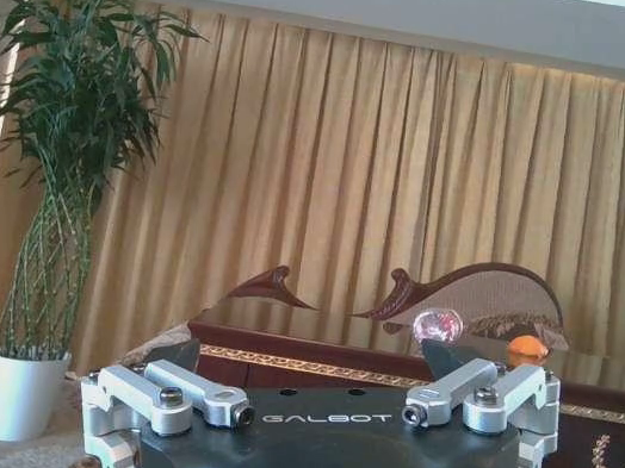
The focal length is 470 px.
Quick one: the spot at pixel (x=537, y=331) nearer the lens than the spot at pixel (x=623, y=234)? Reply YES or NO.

YES

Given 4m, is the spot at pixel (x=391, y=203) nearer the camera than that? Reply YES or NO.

YES

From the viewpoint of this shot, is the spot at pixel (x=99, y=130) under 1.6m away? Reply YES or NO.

NO

